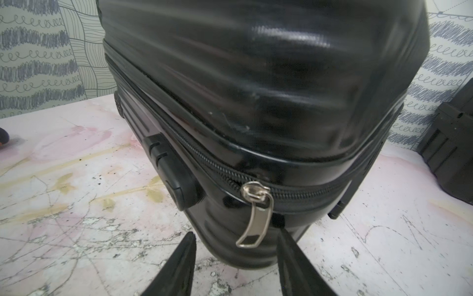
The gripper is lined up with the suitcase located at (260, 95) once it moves 0.4 inches right and 3.0 inches up.
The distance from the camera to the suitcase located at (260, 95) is 2.5 inches.
